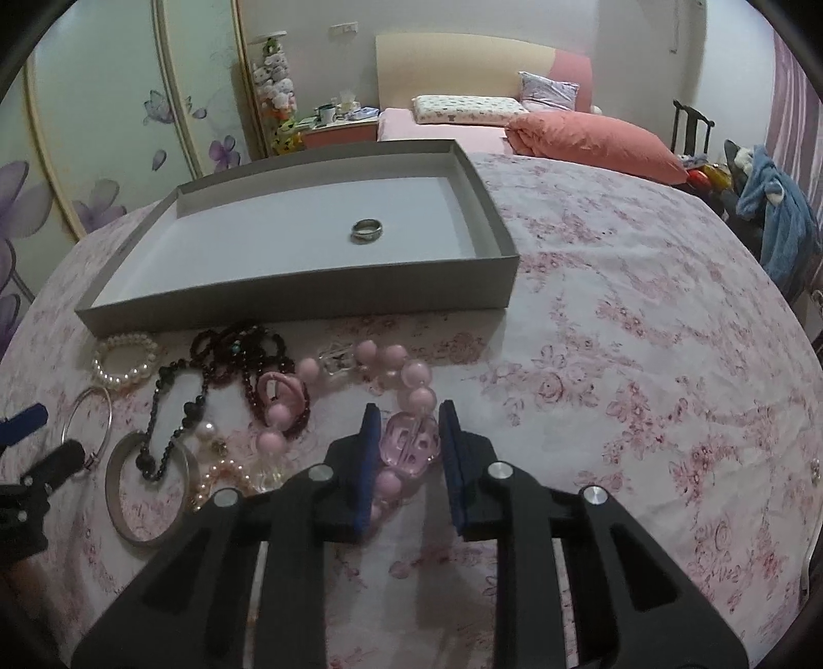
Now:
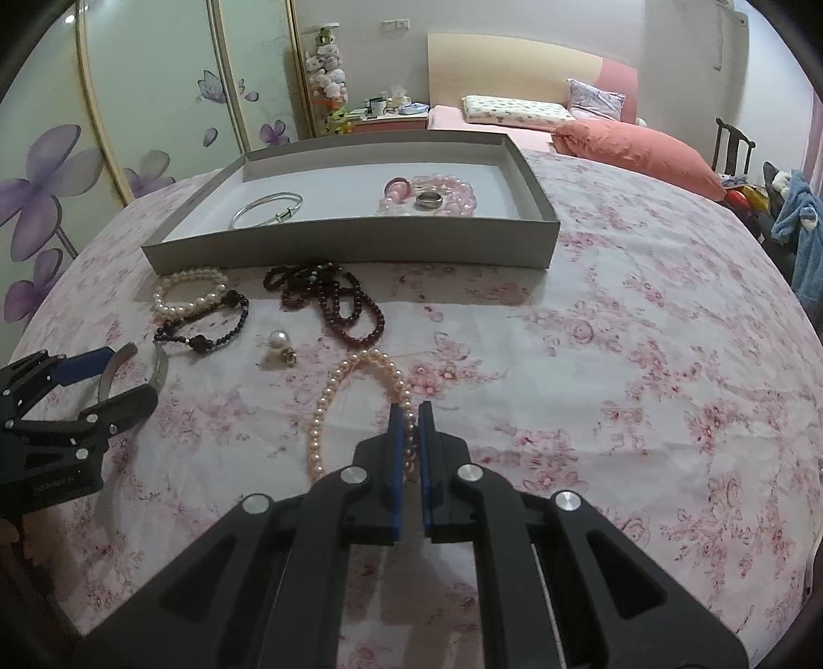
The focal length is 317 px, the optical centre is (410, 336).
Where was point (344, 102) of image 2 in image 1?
[293, 112]
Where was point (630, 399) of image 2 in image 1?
[608, 464]
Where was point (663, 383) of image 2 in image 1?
[645, 435]
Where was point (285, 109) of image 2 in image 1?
[235, 124]
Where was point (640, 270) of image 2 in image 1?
[614, 292]
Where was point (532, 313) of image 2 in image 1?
[490, 371]
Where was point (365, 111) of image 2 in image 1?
[315, 120]
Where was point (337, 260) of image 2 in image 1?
[268, 318]
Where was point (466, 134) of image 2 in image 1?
[412, 143]
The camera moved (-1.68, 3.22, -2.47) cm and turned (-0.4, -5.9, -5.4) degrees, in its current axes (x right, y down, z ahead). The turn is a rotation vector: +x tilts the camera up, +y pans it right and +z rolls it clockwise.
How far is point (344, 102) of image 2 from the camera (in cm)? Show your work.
Match in image 1: (293, 112)
Lens distortion: too large to triangulate
Estimated depth ~ 168.3 cm
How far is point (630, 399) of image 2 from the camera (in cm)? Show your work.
Match in image 1: (608, 464)
Lens distortion: too large to triangulate
Estimated depth ~ 12.5 cm
